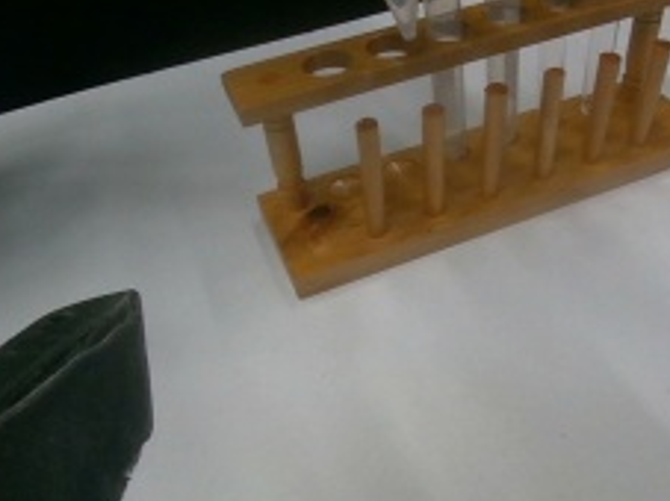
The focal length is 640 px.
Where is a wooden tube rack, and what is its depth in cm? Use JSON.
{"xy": [379, 213], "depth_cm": 29.7}
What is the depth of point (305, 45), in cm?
48.1
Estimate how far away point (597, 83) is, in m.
0.303
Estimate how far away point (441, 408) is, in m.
0.253
